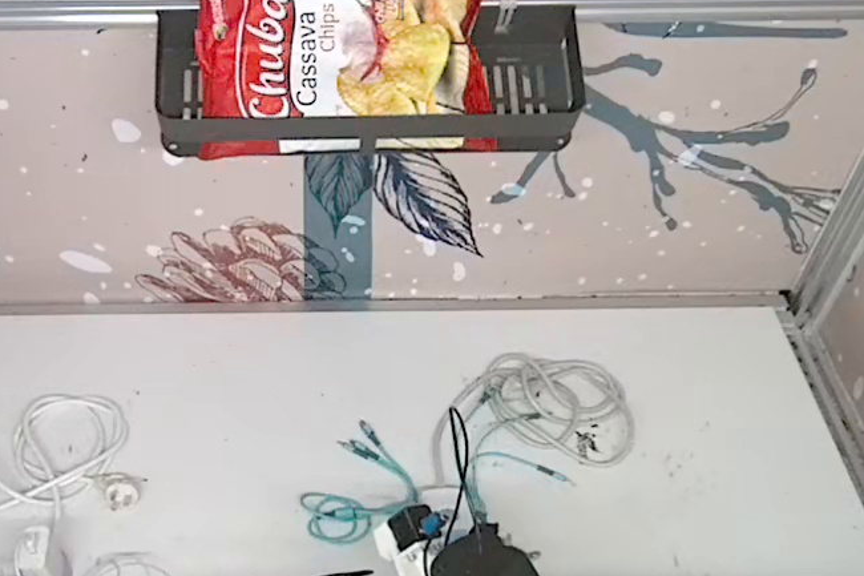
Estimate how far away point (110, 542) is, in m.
1.024
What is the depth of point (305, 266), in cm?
126.0
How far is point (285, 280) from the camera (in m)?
1.275
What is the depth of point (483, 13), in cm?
92.6
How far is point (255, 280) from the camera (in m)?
1.275
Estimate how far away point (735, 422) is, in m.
1.130
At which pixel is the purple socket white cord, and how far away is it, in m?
(69, 446), 1.103 m
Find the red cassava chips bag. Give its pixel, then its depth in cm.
(299, 37), 90.8 cm
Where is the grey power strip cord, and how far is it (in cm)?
(576, 409), 113.2 cm
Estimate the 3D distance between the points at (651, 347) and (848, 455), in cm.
25.3
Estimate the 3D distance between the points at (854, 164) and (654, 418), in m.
0.383
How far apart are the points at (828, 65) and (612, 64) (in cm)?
23.1
